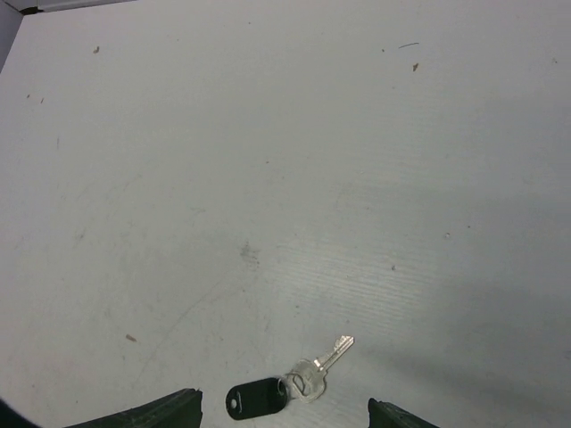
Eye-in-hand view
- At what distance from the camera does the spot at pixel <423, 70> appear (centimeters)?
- 22.9 centimetres.
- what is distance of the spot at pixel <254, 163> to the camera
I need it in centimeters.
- 27.1 centimetres.
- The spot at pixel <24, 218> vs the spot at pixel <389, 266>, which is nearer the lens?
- The spot at pixel <389, 266>.
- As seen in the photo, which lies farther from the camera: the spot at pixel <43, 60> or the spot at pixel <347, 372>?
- The spot at pixel <43, 60>.
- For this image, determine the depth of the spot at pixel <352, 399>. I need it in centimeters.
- 21.2 centimetres.
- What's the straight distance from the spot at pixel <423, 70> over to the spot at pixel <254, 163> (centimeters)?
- 13.3 centimetres.
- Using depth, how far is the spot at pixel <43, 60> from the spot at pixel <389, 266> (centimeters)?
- 47.3 centimetres.
